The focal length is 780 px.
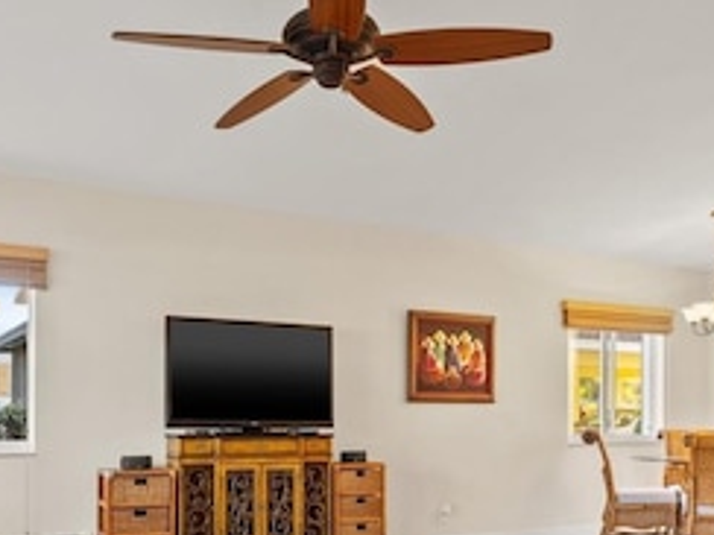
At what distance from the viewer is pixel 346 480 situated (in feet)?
16.3

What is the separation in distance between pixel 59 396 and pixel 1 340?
0.47 meters

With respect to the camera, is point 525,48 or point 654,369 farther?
point 654,369

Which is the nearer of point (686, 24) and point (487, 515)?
point (686, 24)

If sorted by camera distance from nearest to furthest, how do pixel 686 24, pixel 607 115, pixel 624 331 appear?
pixel 686 24 → pixel 607 115 → pixel 624 331

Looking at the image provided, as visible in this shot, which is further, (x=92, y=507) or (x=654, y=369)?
(x=654, y=369)

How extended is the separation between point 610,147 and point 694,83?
74cm

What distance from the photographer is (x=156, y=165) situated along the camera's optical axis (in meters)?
4.54

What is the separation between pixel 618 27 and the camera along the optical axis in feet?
11.4

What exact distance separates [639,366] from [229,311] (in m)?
3.98

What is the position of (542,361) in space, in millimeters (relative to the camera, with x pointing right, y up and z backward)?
(1530, -820, -6423)

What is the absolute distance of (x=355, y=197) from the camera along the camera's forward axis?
520cm

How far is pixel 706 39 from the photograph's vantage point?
143 inches

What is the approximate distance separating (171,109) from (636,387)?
197 inches

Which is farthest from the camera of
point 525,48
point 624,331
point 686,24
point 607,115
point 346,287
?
point 624,331

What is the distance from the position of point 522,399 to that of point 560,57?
131 inches

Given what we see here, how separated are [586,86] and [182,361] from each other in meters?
2.73

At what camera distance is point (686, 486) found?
17.1ft

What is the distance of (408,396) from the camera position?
5722mm

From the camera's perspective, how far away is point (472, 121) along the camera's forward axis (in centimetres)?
424

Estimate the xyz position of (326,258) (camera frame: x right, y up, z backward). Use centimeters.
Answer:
(-22, 1, -559)

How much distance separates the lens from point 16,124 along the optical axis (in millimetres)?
3945

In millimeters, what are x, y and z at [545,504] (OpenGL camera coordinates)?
(1560, -1987, -6213)
